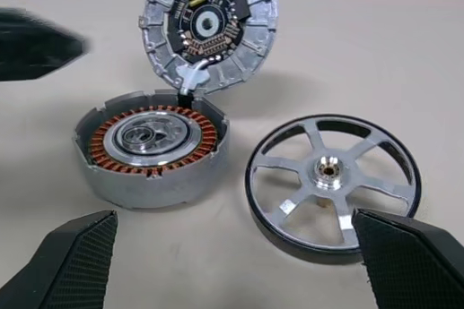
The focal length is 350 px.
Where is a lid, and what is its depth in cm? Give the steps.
Pixel: (207, 21)
Edges: (143, 31), (275, 31)
Size in pixels = 275 - 143 = 132 px
True size: about 9.0 cm
Depth = focal length * true size / size in pixels = 350 * 9.0 / 132 = 23.9 cm
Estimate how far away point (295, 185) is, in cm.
19.9
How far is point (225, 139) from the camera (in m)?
0.199
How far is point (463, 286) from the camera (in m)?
0.061
